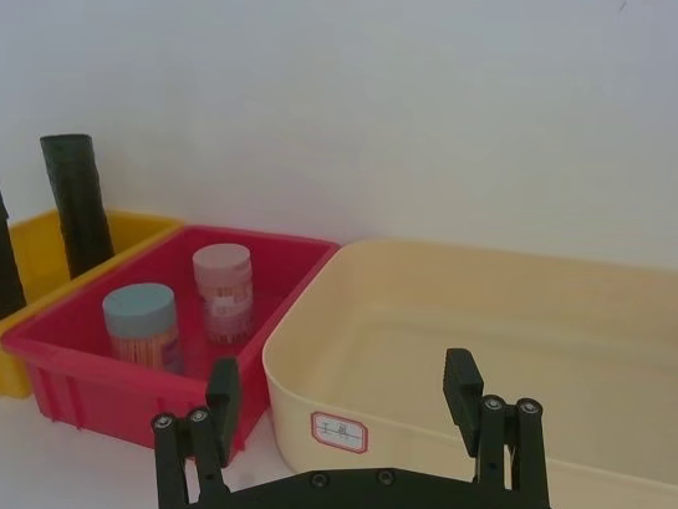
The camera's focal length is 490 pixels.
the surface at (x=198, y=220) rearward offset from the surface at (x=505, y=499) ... 43.2 cm.
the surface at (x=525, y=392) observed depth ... 38.5 cm.
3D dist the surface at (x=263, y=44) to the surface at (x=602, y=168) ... 30.7 cm.
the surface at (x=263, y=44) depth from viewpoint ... 44.1 cm.
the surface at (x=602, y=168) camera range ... 40.1 cm.
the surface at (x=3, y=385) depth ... 36.8 cm.
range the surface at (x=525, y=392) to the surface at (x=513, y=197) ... 16.4 cm.
